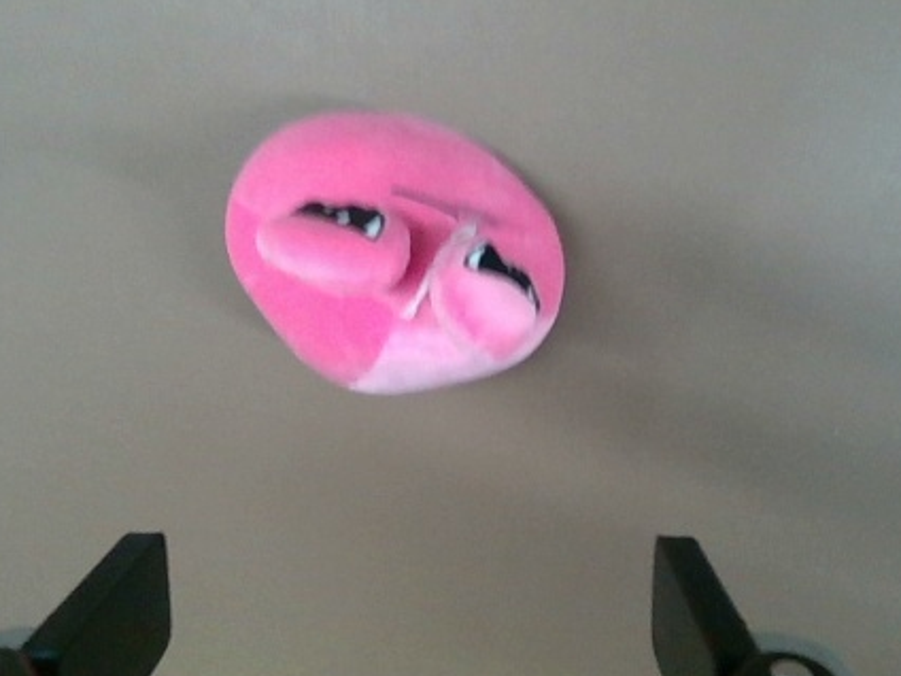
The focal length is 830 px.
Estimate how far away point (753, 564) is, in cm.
55.5
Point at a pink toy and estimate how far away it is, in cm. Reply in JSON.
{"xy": [387, 245], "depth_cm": 33.0}
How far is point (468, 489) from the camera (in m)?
0.55
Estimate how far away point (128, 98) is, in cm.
49.9
